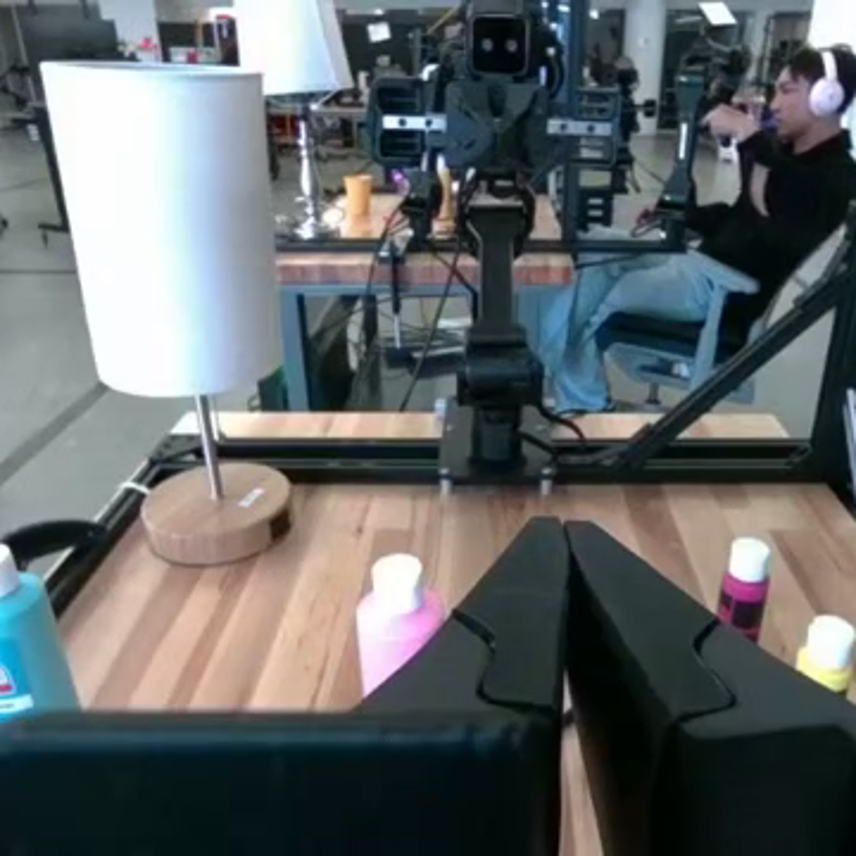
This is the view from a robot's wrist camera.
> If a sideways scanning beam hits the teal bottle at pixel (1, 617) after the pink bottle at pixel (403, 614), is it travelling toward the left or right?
left
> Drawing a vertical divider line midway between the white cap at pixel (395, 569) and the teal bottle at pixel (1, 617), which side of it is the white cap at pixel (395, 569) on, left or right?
right
